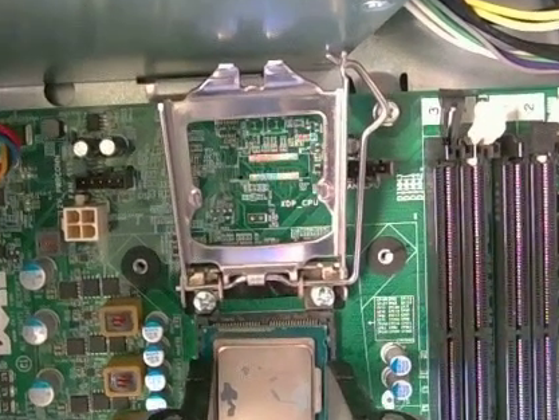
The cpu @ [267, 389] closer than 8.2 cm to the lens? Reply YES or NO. NO.
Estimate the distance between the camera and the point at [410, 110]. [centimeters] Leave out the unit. 15.9
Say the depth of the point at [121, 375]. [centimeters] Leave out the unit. 15.6
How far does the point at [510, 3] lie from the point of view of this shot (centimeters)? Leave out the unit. 16.9
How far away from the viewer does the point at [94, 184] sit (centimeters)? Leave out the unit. 15.1
